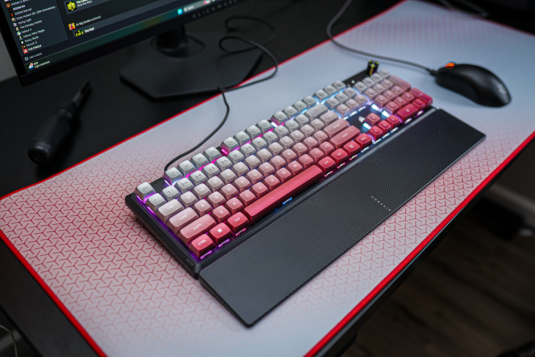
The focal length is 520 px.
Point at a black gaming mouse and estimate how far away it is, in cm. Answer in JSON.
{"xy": [473, 83], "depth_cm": 79.8}
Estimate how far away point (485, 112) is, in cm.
79.5
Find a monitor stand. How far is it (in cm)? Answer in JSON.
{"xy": [187, 65], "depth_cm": 83.8}
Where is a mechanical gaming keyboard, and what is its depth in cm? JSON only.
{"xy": [299, 187], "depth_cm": 63.5}
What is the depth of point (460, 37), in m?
0.951
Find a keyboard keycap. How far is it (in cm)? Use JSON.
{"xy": [282, 193], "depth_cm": 62.3}
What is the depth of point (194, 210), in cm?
60.0
